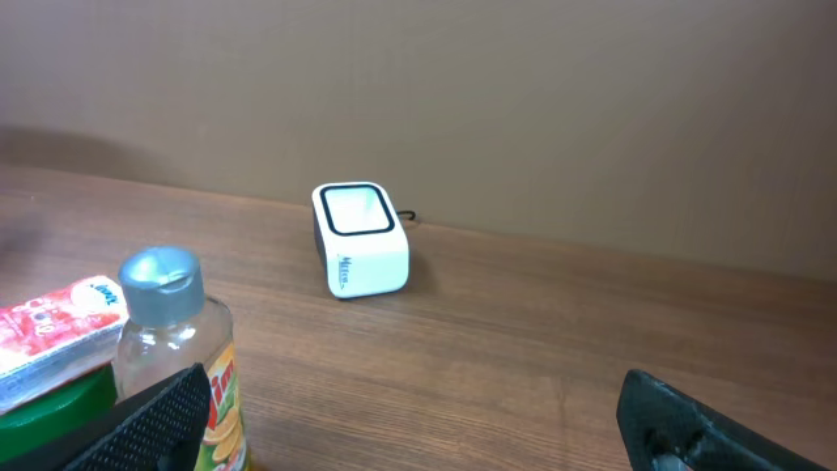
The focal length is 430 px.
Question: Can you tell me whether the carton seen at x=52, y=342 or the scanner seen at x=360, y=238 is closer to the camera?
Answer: the carton

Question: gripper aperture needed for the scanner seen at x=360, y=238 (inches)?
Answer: 3.7 in

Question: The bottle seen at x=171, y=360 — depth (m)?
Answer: 0.187 m

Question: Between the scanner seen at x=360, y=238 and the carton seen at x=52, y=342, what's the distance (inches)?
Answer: 10.7 in

